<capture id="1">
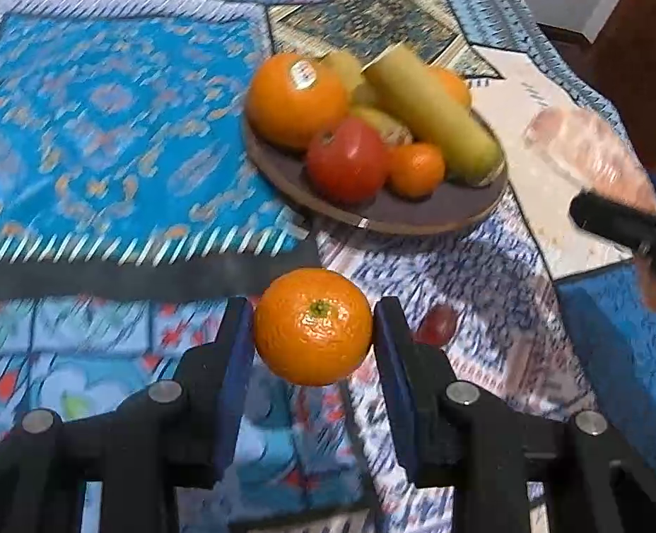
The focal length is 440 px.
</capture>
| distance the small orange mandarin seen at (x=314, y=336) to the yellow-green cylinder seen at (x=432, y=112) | 19.9 centimetres |
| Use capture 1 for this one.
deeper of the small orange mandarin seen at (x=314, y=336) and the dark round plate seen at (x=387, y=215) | the dark round plate |
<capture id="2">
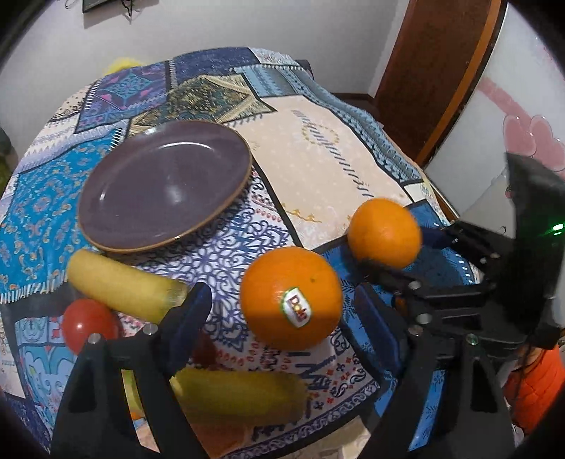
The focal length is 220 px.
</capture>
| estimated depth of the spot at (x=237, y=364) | 12.0 centimetres |
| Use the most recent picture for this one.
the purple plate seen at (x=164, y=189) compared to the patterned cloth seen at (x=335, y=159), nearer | the purple plate |
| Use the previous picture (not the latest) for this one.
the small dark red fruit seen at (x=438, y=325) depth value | 23.6 centimetres |
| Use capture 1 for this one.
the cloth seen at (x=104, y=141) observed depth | 24.1 centimetres |
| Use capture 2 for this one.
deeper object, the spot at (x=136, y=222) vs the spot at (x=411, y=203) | the spot at (x=411, y=203) |
